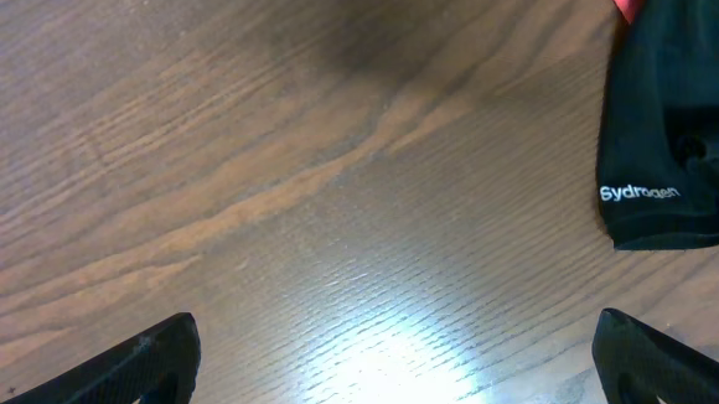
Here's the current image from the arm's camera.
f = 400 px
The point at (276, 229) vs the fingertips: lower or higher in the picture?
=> The point at (276, 229) is higher in the picture.
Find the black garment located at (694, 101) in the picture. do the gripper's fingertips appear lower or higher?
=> In the picture, the gripper's fingertips appear lower than the black garment located at (694, 101).
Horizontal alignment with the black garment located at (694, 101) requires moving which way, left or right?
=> Right, I think.
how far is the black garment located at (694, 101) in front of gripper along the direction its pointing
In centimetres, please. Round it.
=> Approx. 17 cm.
